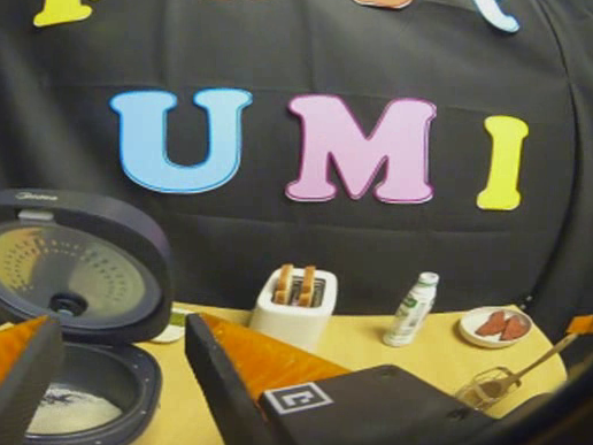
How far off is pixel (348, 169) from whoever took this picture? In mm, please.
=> Somewhere near 880 mm.
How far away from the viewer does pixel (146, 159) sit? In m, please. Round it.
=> Looks like 0.80 m.
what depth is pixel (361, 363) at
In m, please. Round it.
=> Roughly 0.66 m from the viewpoint.
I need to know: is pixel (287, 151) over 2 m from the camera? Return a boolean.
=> false
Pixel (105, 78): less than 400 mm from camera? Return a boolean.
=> false
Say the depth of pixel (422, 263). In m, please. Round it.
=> It's 0.93 m away.
